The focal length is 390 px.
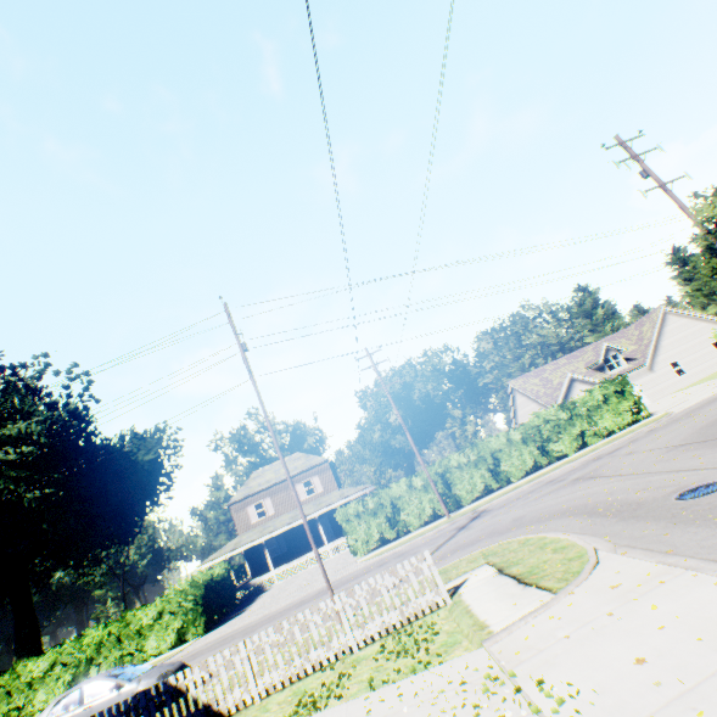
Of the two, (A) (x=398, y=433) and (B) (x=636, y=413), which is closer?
(B) (x=636, y=413)

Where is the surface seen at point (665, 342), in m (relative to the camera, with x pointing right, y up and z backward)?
(30.30, 1.42, -39.43)

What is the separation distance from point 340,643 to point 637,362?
4064 cm

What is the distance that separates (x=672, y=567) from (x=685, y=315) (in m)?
44.5

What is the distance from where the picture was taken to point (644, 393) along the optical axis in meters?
37.7

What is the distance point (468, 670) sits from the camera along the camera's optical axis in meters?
6.25

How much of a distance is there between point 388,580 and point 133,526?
184 feet

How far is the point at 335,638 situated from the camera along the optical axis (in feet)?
30.8

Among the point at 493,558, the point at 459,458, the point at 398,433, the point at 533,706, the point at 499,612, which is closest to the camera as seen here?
the point at 533,706

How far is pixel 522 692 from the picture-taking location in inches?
205

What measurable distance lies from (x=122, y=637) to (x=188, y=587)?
4.09 metres

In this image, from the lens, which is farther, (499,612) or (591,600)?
(499,612)

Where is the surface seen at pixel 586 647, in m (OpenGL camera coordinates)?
(3.15, -4.02, -5.50)

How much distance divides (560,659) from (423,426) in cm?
7525

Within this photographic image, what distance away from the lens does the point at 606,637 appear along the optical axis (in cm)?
548

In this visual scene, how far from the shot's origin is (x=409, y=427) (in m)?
79.0

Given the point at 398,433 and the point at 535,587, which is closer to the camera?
the point at 535,587

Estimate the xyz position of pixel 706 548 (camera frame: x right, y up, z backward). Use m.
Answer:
(5.81, -3.20, -6.69)

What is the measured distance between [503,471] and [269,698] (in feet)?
66.6

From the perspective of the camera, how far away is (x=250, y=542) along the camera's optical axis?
1306 inches

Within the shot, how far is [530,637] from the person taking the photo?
21.1 feet

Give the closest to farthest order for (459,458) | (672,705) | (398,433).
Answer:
(672,705), (459,458), (398,433)

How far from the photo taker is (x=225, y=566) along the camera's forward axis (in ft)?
103
